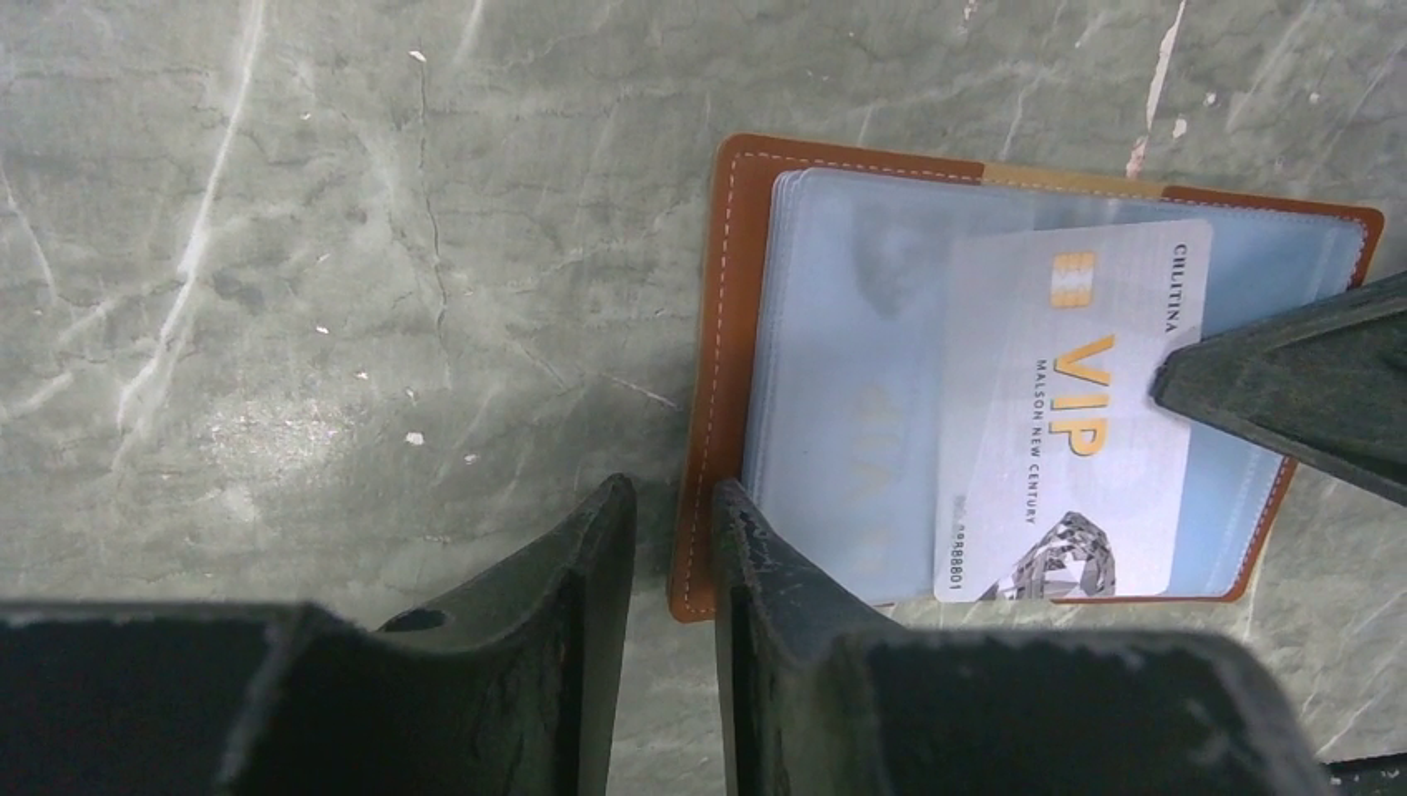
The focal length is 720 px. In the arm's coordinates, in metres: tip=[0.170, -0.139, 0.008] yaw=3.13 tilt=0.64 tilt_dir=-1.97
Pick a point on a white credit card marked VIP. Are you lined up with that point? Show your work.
White credit card marked VIP: pixel (1072, 307)
Where the gripper would land if lowered straight down: (666, 477)
Error right in the picture ≈ 0.087 m
Error up in the picture ≈ 0.036 m
Picture right, in the arm's axes = (cos(yaw), sin(yaw)) = (cos(3.13), sin(3.13)) = (-1.000, 0.012)
Picture up, in the arm's axes = (-sin(yaw), cos(yaw)) = (-0.012, -1.000)
Move = error right · picture right + error up · picture up = 0.087 · (-1.000, 0.012) + 0.036 · (-0.012, -1.000) = (-0.087, -0.035) m
New position = tip + move = (0.170, -0.139) + (-0.087, -0.035) = (0.083, -0.174) m
Length of the move = √((-0.087)² + (-0.035)²) = 0.094 m
Lined up (within 0.02 m)? 0.094 ≥ 0.02, so no
